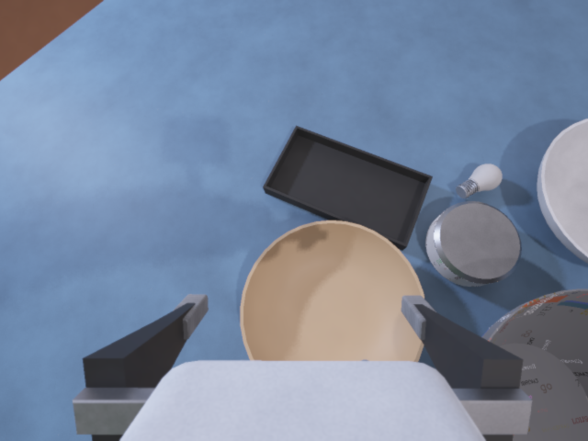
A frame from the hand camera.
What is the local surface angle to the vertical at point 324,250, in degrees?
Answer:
55°
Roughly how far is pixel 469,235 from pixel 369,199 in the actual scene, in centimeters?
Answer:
10.9 cm
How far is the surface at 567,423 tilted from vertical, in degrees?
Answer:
90°
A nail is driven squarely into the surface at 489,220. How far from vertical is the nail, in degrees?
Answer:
0°
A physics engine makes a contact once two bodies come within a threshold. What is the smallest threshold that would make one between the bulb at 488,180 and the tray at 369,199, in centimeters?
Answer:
2.8 cm
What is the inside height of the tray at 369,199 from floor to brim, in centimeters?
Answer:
1.5 cm
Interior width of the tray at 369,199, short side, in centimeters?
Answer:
8.3 cm
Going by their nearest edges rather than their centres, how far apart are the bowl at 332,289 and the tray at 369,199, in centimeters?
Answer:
1.4 cm
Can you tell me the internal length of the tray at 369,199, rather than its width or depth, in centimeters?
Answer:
16.4 cm
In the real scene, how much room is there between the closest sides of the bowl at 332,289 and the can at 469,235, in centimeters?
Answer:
3.4 cm
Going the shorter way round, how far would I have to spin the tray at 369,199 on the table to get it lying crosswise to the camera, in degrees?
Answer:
25°
